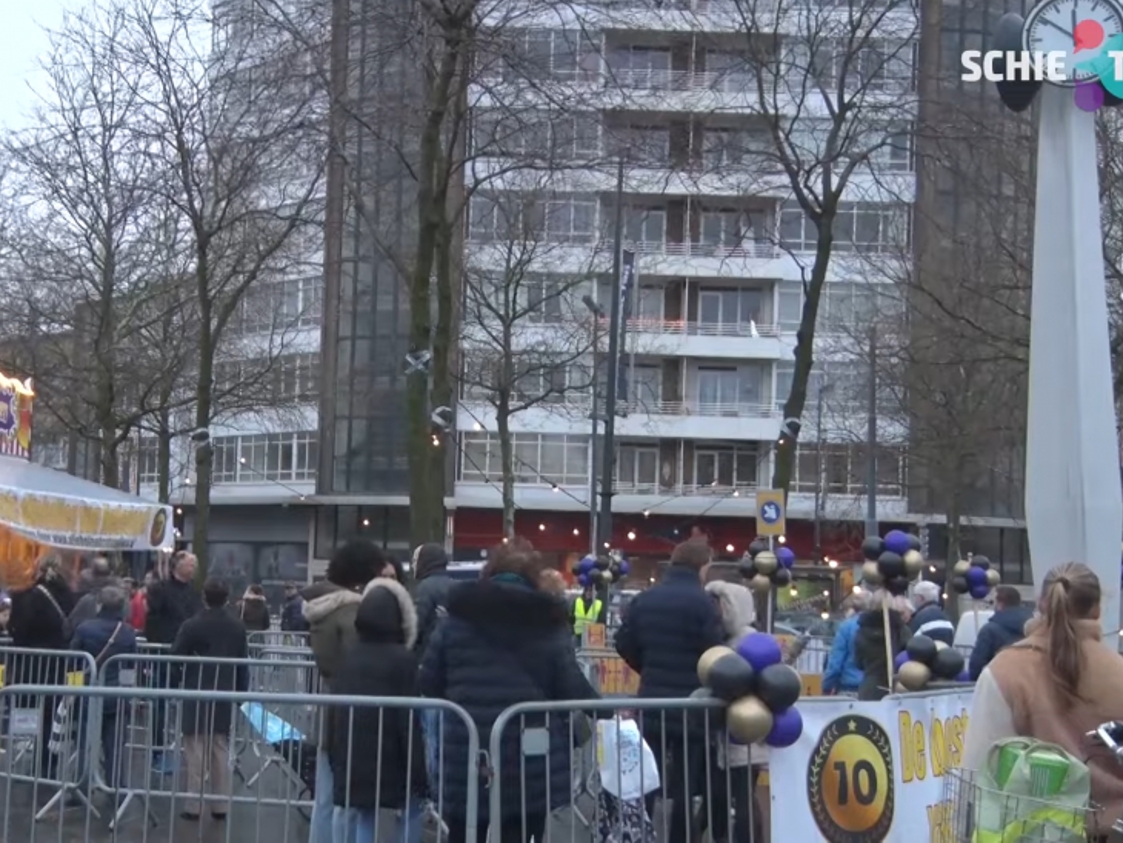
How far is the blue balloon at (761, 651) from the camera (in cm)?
755.1
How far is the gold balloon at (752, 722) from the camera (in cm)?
718.4
